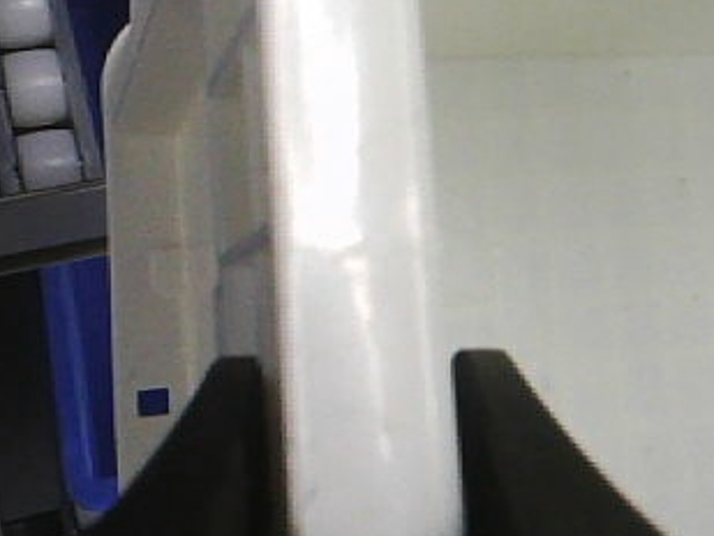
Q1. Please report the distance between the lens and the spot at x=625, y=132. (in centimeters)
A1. Maybe 33.9 centimeters.

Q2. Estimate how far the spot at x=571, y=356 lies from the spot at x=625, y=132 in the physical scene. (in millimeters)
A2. 69 millimeters or so.

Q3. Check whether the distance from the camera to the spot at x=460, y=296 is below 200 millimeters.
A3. No

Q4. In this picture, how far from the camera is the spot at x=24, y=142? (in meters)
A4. Approximately 0.494 meters.

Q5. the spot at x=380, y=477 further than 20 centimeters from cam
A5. No

